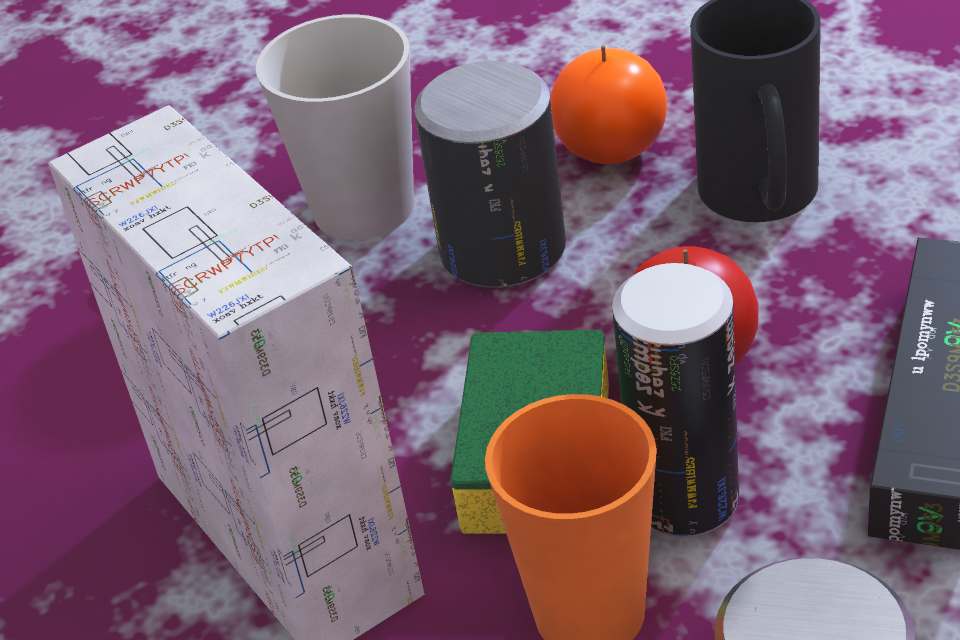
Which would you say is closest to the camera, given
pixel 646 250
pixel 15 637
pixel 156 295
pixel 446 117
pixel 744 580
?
pixel 156 295

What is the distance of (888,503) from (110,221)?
374mm

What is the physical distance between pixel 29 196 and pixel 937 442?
23.60 inches

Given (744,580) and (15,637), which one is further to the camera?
(15,637)

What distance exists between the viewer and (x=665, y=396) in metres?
0.770

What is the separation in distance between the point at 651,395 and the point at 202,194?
0.215 meters

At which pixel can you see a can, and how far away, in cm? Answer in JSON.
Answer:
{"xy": [682, 390], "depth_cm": 76.7}

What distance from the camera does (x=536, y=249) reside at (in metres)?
0.974

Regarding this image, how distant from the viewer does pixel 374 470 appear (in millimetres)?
762

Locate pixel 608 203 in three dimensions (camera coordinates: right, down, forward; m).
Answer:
(0.077, -0.069, 1.036)

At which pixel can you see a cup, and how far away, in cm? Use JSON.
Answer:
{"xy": [569, 475], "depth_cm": 78.9}

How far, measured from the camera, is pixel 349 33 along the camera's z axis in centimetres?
102.4

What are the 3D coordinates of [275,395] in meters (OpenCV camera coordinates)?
(-0.083, 0.031, 0.703)

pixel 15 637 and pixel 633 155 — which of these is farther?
pixel 633 155

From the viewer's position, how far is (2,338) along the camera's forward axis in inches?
39.74

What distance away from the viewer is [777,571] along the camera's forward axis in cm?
77.0

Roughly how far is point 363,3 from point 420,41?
0.071m

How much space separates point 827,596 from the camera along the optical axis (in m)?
0.757

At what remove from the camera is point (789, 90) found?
3.113 feet
